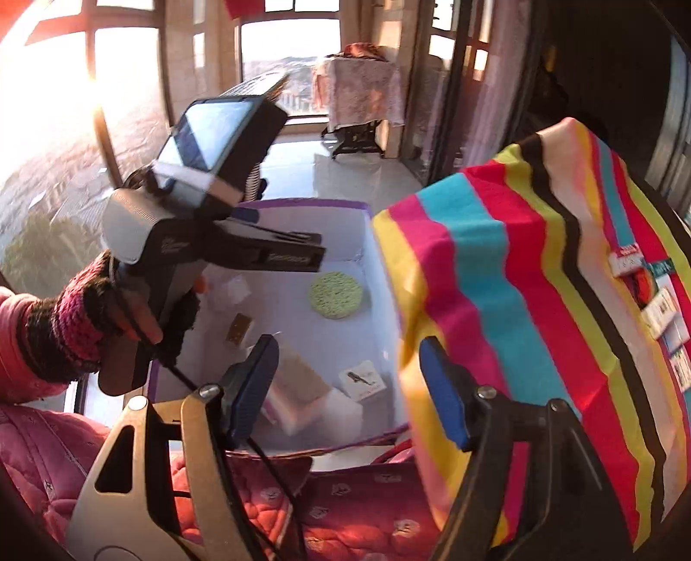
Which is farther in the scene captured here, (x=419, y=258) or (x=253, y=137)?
(x=419, y=258)

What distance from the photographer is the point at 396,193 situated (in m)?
1.66

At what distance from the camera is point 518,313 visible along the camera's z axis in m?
0.21

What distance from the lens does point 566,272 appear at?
0.25 m

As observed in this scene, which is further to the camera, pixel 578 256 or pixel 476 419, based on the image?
pixel 578 256

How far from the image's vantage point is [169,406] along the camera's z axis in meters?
0.07

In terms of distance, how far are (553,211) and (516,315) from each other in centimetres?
16.8

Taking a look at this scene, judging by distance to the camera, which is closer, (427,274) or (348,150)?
(427,274)

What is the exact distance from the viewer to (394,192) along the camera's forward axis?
5.471 feet

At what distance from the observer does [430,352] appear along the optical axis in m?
0.10

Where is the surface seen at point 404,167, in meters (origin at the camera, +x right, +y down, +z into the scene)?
(0.440, -0.903, 1.979)

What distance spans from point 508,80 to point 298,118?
89.19 inches

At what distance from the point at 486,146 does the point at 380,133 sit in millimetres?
1141

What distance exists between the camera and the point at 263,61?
166.1 cm

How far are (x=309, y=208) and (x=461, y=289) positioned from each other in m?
0.25

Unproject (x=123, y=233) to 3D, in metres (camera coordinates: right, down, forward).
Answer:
(-0.098, -0.020, 0.082)

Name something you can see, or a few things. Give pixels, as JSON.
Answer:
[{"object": "bird card", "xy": [363, 379]}, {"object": "long silver-wrapped box", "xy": [302, 381]}, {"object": "knitted glove", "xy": [99, 319]}]

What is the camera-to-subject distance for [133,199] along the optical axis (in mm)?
88
